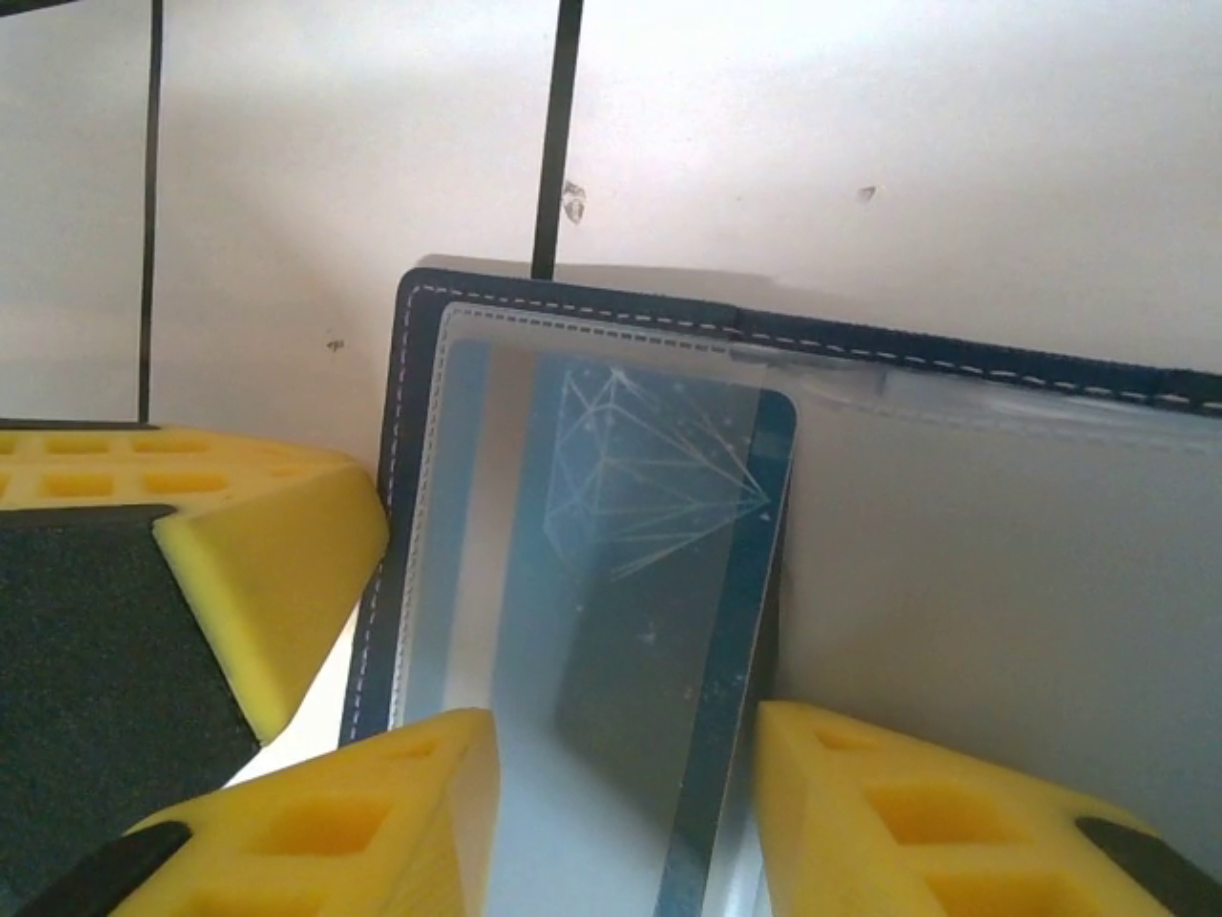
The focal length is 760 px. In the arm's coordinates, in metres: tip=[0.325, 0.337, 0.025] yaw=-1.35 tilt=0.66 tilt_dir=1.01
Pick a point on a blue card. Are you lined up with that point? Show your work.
Blue card: at (650, 612)
Where the gripper would land if lowered straight down: (648, 730)
Gap right in the image ≈ 0.000 m
Gap up in the image ≈ 0.015 m
Image right, in the arm's axes = (cos(yaw), sin(yaw)) = (cos(-1.35), sin(-1.35)) = (0.219, -0.976)
Image up, in the arm's axes = (-sin(yaw), cos(yaw)) = (0.976, 0.219)
Move = gap right × image right + gap up × image up = 0.000 × (0.219, -0.976) + 0.015 × (0.976, 0.219) = (0.015, 0.003) m
Target = tip + move = (0.325, 0.337) + (0.015, 0.003) = (0.340, 0.340) m
Length of the move = √(0.015² + 0.003²) = 0.015 m
Lined up (within 0.02 m)? 0.015 < 0.02, so yes
